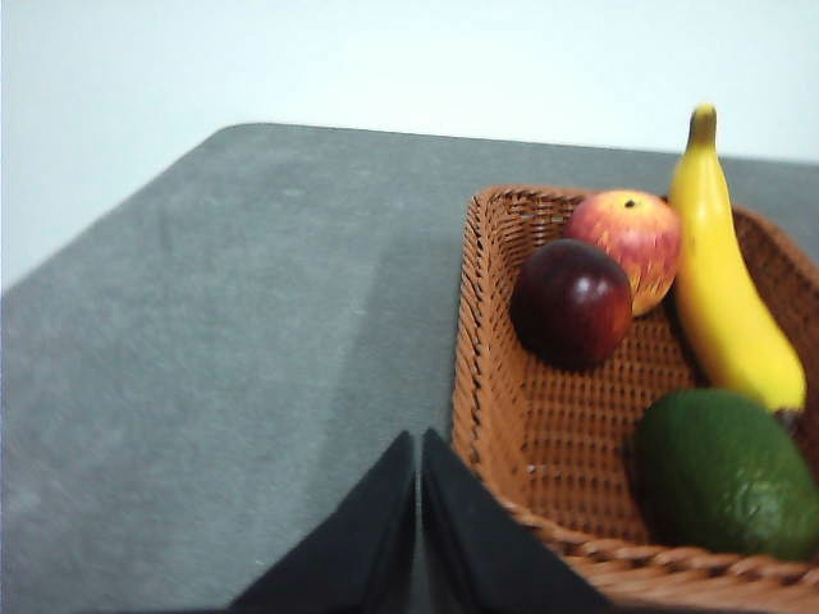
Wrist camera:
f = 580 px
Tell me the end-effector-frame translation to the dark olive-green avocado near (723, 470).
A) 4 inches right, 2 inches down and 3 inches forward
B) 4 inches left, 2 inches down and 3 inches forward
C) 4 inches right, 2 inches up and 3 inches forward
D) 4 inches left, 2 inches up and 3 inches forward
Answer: A)
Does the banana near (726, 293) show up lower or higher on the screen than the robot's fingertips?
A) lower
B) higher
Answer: B)
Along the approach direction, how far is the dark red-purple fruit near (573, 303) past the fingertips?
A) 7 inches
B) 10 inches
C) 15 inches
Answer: A)
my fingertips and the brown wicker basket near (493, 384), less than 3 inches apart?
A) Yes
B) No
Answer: B)
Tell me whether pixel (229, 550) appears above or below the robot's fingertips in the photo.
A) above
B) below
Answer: B)
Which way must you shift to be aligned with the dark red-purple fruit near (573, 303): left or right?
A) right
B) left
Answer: A)
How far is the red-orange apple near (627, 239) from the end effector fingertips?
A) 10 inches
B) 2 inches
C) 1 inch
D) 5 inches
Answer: A)
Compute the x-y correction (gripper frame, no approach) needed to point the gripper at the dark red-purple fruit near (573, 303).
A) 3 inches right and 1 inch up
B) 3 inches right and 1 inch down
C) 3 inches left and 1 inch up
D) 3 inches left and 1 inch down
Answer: B)
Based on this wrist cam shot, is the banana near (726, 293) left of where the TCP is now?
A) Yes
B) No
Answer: B)
